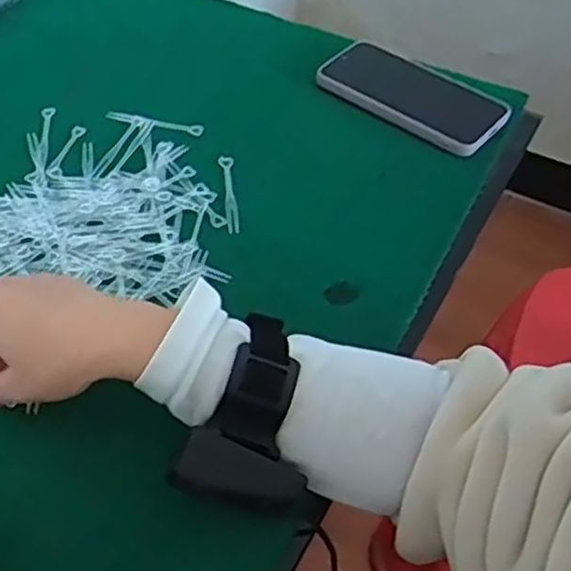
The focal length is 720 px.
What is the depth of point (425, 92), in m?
0.631
